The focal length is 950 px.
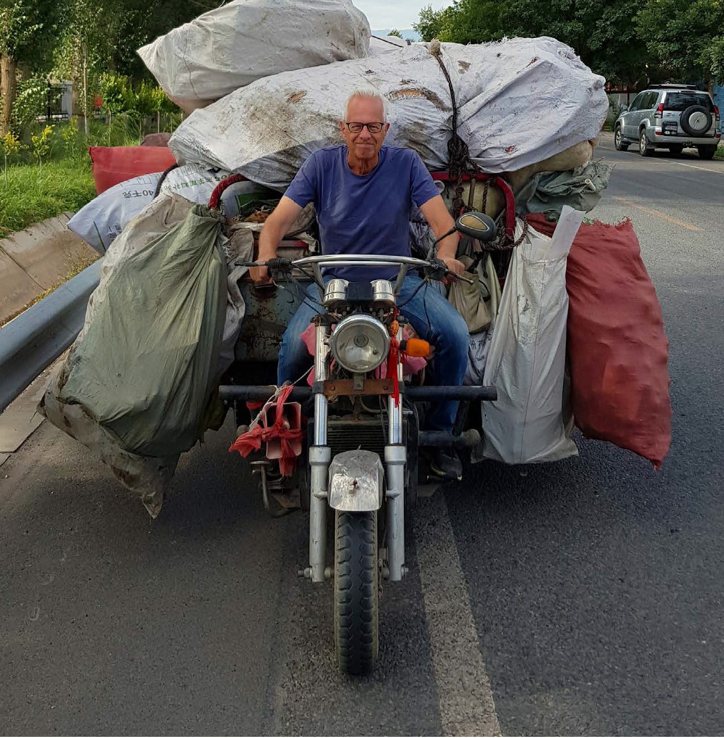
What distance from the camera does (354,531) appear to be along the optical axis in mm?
2973

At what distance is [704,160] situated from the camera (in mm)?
25875

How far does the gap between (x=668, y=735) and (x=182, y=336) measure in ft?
7.39

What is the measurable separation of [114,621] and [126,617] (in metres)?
0.04

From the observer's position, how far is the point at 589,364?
3992mm

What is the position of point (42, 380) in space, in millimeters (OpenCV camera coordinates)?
(-2016, 75, 5984)

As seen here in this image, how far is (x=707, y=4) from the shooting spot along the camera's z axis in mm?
28781

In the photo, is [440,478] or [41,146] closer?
[440,478]

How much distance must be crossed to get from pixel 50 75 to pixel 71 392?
550 inches

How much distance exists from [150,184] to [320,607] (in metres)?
2.87

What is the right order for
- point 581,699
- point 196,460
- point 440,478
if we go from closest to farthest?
1. point 581,699
2. point 440,478
3. point 196,460

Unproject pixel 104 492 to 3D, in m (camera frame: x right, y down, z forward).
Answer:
(-1.18, 0.57, 4.37)

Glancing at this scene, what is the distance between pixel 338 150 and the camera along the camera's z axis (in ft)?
13.8

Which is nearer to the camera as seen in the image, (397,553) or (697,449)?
(397,553)

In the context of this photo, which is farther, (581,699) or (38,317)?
(38,317)

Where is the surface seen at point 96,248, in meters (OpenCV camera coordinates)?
(-1.53, -0.70, 5.48)

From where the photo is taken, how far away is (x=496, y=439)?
4121 millimetres

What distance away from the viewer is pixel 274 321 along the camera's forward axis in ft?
13.8

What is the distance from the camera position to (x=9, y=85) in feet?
42.8

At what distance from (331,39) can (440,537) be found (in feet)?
9.39

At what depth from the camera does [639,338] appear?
399cm

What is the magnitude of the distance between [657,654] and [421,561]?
98 cm

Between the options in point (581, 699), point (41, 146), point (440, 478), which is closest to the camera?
point (581, 699)
